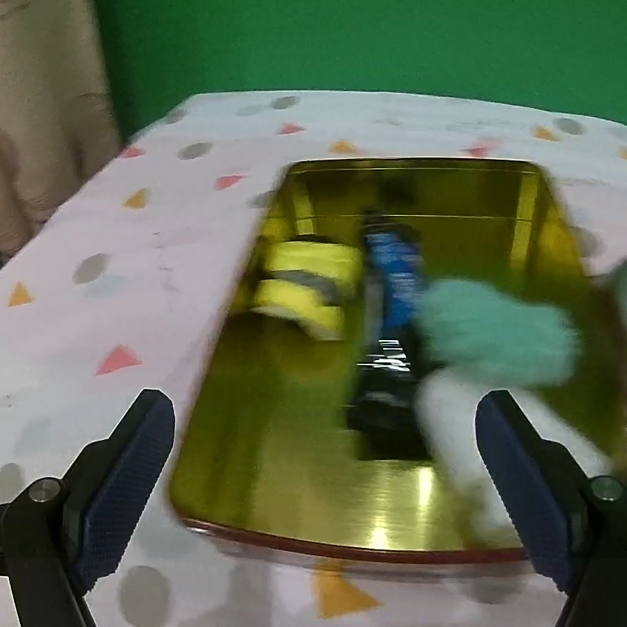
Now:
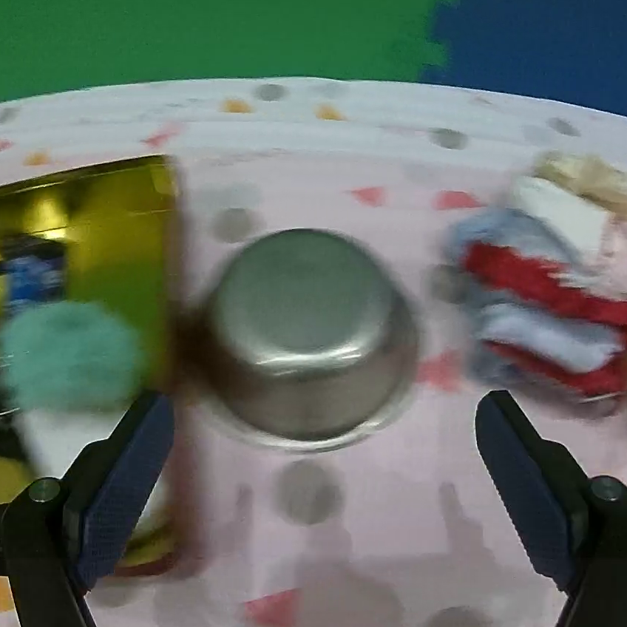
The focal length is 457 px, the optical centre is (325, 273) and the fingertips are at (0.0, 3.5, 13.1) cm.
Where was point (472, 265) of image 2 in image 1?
out of view
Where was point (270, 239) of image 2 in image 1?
out of view
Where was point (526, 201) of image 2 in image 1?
out of view
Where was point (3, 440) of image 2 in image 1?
[390, 416]
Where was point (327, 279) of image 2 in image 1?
out of view
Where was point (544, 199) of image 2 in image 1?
out of view
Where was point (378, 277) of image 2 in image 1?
out of view
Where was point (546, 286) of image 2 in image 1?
out of view
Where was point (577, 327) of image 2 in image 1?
out of view
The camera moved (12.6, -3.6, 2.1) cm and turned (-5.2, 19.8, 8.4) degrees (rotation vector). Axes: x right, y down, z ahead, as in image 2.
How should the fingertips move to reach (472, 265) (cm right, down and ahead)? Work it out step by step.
Match in image 1: out of view, so can't triangulate
Depth: about 23.0 cm
Right of the camera: about 7.7 cm
Down from the camera: about -0.4 cm
Offset = (right, down, depth) - fingertips = (7.7, -0.4, 23.0) - (0.0, 3.5, 13.1) = (7.7, -3.9, 9.9) cm
Between the fingers? no
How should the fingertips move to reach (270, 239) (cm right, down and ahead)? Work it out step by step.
Match in image 1: out of view, so can't triangulate
Depth: about 23.5 cm
Right of the camera = (x - centre x) * depth / focal length = (270 - 325) * 23.5 / 457 = -2.8 cm
Down from the camera = (y - centre y) * depth / focal length = (239 - 273) * 23.5 / 457 = -1.7 cm
Offset = (right, down, depth) - fingertips = (-2.8, -1.7, 23.5) - (0.0, 3.5, 13.1) = (-2.8, -5.2, 10.4) cm
Between the fingers? no
